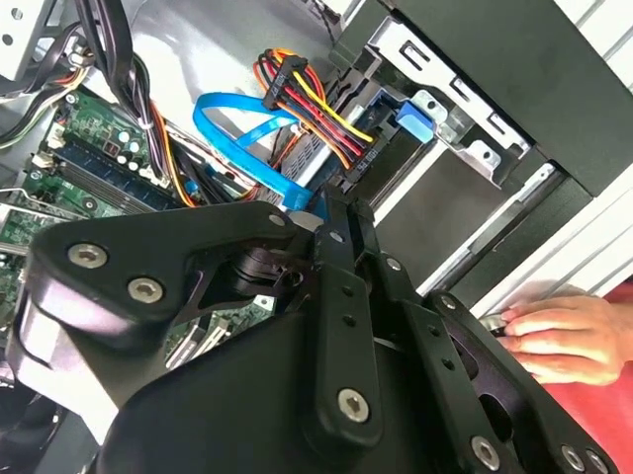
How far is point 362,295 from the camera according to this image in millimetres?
93

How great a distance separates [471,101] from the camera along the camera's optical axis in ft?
0.503

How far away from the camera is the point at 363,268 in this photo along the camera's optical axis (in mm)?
129

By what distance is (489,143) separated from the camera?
0.172 meters

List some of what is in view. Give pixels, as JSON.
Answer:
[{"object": "blue flat cable", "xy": [238, 122]}]

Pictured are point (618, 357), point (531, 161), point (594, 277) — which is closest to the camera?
point (531, 161)

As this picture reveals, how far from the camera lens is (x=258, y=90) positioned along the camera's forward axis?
30.6 centimetres

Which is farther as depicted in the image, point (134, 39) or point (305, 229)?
point (134, 39)

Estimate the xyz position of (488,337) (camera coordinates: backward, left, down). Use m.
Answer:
(-0.109, -0.048, 0.028)

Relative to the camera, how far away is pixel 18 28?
0.137 metres

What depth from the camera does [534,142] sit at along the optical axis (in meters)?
0.160

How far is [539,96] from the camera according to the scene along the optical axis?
15.0cm

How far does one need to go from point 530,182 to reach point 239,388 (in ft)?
0.526

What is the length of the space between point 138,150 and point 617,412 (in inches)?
25.78

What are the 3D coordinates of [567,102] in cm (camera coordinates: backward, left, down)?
(-15.1, -9.8, -5.2)

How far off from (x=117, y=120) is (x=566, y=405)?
66.4cm

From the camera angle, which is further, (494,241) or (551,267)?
(551,267)

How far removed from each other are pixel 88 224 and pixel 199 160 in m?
0.206
